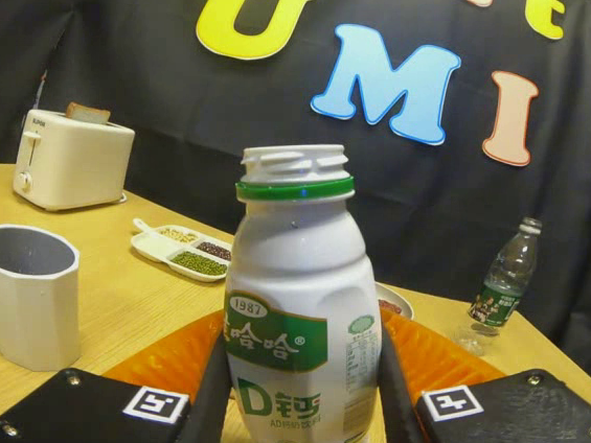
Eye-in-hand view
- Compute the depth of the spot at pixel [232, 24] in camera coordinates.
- About 70.5 cm.
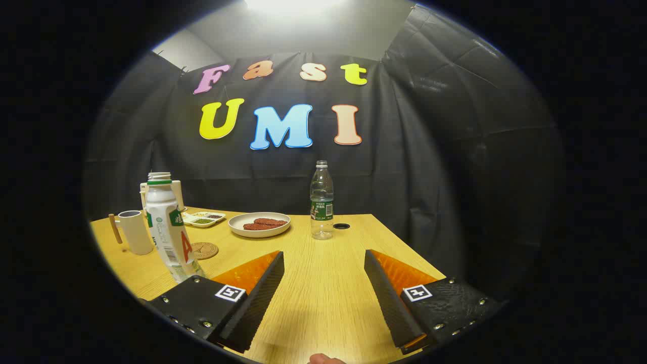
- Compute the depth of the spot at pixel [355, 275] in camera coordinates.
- About 24.5 cm.
